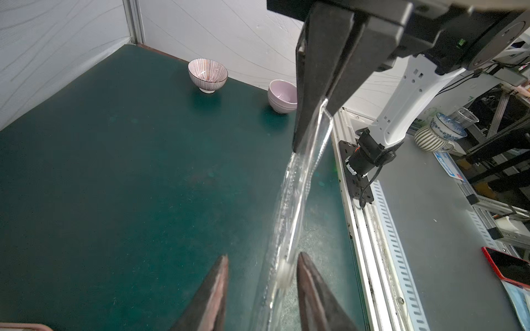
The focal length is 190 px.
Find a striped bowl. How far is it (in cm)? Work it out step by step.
Position in the image: (208, 72)
Endpoints: (194, 59), (220, 87)
Apparent size = √((220 − 194)² + (87 − 59)²) = 38 px
Physical size ≈ 11.8 cm
Distance = focal length × physical size / apparent size = 190 × 11.8 / 38 = 59.0 cm
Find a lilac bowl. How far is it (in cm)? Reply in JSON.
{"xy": [282, 90], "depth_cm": 63.2}
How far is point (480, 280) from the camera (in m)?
0.47
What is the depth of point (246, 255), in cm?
33.6
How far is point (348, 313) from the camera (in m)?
0.34
